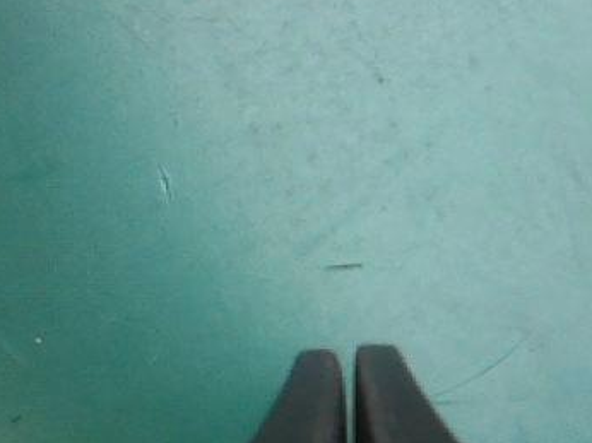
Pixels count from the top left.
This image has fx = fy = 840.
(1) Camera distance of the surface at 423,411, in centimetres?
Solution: 9.6 cm
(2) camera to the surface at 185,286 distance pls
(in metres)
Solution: 0.209 m
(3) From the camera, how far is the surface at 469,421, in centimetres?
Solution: 20.0 cm
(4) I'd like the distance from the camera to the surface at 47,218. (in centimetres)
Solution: 21.0 cm
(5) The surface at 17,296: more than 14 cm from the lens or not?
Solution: yes
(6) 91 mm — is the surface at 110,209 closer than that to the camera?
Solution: no
